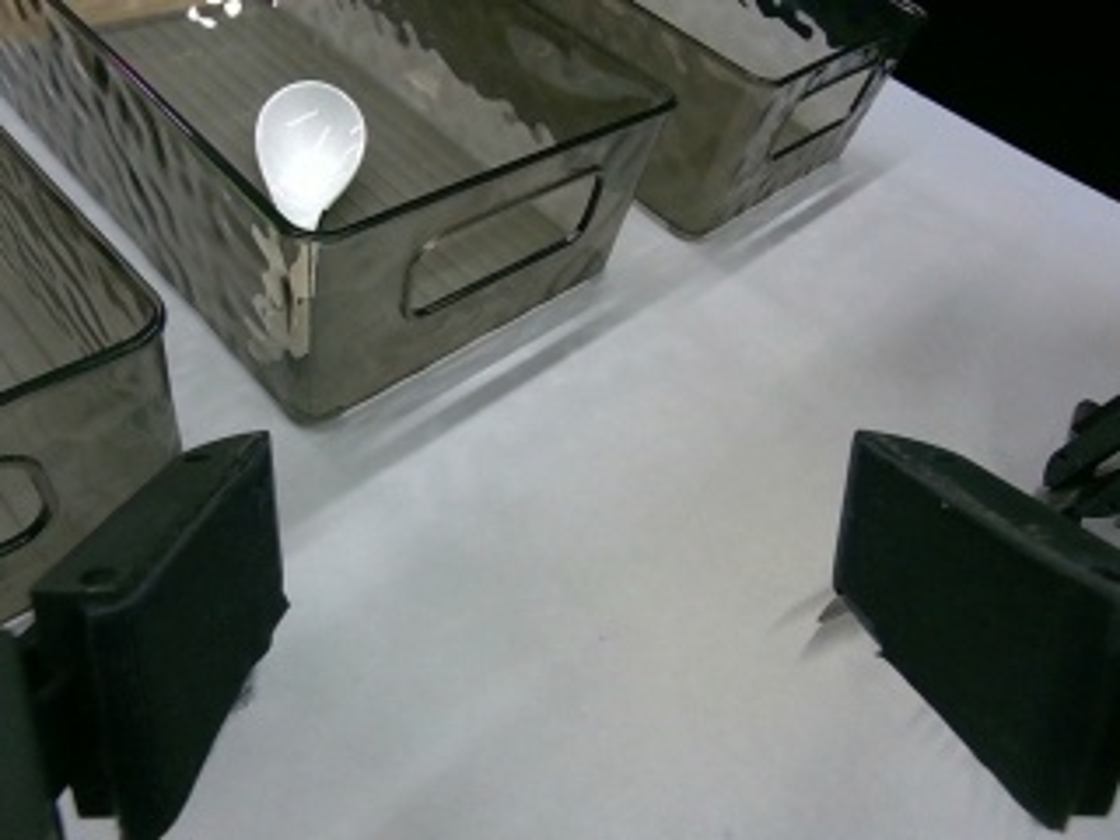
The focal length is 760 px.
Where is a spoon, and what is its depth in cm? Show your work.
Location: (313, 127)
Edges: (259, 111), (347, 180)
Apparent size = sqrt((347 - 259)^2 + (180 - 111)^2) = 112 px
Actual size ≈ 4.5 cm
Depth = focal length * actual size / apparent size = 760 * 4.5 / 112 = 30.5 cm
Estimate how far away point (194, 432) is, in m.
0.229
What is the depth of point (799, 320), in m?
0.320
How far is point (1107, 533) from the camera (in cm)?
27.7
